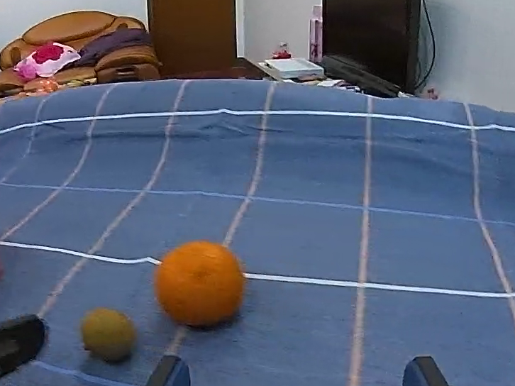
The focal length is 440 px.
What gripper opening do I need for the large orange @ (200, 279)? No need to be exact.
5 cm
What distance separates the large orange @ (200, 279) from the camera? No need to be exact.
21 cm
